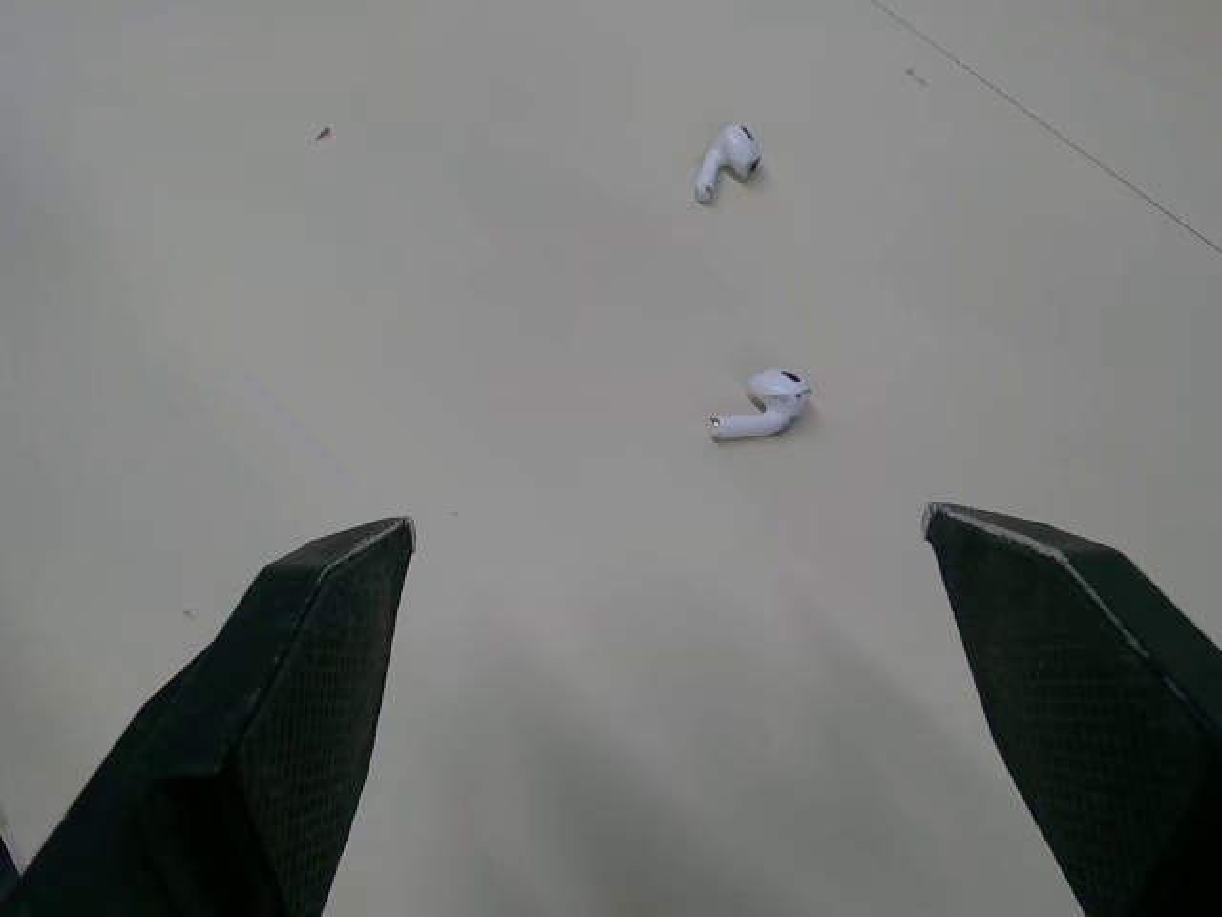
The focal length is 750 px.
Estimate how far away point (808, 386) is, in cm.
21.2
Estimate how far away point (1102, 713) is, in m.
0.07
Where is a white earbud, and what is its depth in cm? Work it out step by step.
Position in the image: (778, 390)
Endpoints: (736, 439), (795, 377)
Apparent span = sqrt((795 - 736)^2 + (439 - 377)^2) = 86 px
Actual span: about 2.4 cm
Distance from the camera = focal length * actual span / apparent span = 750 * 2.4 / 86 = 20.9 cm
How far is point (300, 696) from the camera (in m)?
0.07
